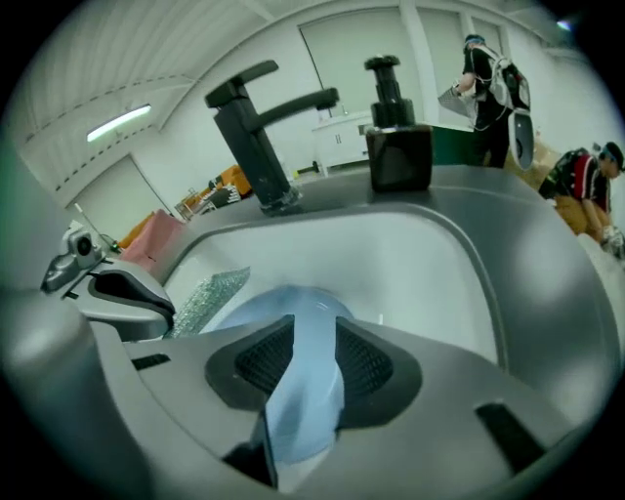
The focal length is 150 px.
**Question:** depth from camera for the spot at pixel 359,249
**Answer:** 183 millimeters.

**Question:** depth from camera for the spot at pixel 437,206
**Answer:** 115 millimeters.

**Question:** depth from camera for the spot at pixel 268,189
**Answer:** 199 millimeters.

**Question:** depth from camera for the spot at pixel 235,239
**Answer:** 250 millimeters.

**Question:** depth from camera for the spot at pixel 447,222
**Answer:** 102 millimeters.

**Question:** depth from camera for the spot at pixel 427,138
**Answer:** 99 millimeters.

